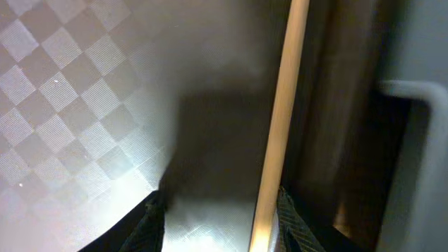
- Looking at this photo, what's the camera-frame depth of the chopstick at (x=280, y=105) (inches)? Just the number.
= 3.3
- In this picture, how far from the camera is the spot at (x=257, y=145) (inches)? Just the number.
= 3.8
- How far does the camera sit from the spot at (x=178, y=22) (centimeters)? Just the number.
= 9.1
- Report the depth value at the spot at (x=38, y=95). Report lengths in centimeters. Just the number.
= 9.5
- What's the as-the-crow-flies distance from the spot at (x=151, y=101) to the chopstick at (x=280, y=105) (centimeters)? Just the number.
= 5.2
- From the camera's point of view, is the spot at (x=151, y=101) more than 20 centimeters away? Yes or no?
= No.
